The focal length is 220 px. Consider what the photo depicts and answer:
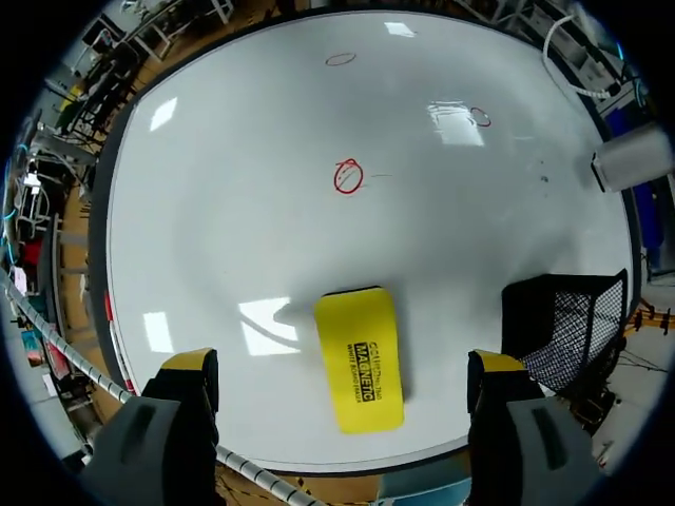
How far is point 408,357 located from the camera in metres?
0.15

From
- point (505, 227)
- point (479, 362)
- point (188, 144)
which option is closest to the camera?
point (479, 362)

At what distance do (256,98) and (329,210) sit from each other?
0.506 feet

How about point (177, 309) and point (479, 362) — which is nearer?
point (479, 362)

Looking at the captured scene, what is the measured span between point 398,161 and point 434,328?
0.440 feet

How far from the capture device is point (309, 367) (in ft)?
0.52

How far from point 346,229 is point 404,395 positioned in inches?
5.64

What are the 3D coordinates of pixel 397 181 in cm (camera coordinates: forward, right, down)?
(16.2, 4.2, -5.9)

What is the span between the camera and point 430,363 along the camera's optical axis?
153 millimetres

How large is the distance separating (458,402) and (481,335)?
66 millimetres

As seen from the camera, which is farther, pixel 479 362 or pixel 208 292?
pixel 208 292

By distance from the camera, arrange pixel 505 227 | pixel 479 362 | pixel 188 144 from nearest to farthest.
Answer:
pixel 479 362 < pixel 505 227 < pixel 188 144

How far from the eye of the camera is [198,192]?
6.80 inches

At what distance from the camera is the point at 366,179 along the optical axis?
0.537ft

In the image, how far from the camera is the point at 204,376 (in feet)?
0.20

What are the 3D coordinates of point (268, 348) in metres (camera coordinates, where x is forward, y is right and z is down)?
(0.161, -0.060, 0.073)

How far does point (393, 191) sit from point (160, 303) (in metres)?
0.25

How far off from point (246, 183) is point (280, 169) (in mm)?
32

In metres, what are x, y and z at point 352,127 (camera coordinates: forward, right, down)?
(0.167, 0.008, -0.112)

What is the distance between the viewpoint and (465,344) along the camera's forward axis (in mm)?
152

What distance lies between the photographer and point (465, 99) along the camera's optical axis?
16.2cm

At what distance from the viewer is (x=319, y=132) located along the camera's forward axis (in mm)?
168
